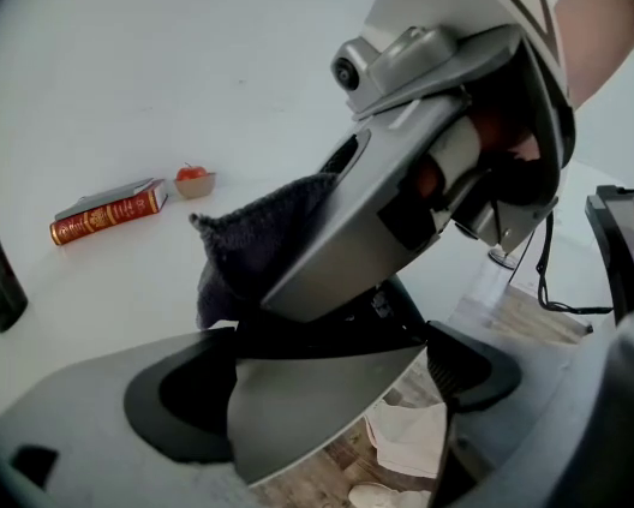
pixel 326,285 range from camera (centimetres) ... 7.6
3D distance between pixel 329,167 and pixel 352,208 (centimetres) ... 6.6
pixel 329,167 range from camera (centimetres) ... 11.0
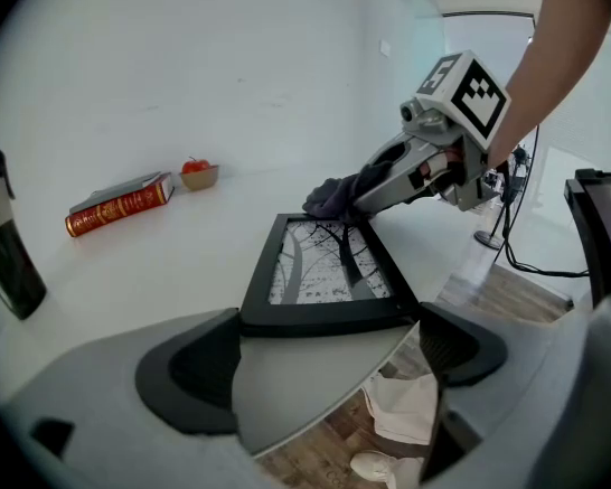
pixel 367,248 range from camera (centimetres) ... 15.7
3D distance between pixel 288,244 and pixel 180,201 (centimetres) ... 33.5
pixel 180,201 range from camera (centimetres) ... 34.4
